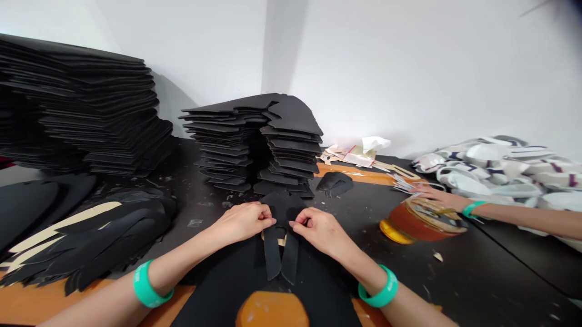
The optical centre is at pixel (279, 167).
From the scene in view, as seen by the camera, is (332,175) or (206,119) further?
(332,175)

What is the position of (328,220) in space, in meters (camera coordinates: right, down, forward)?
(0.087, 0.125, 0.252)

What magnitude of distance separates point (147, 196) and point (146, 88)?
1.300 ft

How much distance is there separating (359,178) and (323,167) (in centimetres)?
13.5

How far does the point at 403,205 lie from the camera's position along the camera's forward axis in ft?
0.921

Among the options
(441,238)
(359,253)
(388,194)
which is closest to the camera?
(359,253)

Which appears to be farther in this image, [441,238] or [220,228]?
[441,238]

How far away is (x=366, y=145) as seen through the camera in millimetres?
542

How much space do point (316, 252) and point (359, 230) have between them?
0.426ft

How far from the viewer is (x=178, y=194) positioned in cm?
35.2

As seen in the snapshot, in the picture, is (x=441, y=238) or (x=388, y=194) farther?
(x=388, y=194)

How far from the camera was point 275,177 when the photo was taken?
33.4 centimetres

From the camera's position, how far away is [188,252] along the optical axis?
0.600ft

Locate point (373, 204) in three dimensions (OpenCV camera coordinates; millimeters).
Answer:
(268, 143, 402)

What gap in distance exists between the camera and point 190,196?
1.157ft

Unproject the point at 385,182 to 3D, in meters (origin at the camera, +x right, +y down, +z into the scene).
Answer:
(0.380, 0.075, 0.510)

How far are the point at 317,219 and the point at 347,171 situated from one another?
35.8 cm

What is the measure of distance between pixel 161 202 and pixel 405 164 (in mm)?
926

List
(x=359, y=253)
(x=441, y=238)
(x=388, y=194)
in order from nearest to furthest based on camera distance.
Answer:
(x=359, y=253)
(x=441, y=238)
(x=388, y=194)

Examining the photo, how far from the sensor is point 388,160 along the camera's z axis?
26.67 inches

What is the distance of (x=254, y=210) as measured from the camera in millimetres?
257

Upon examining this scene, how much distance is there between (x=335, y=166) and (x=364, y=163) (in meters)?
0.120

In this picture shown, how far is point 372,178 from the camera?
1.715ft
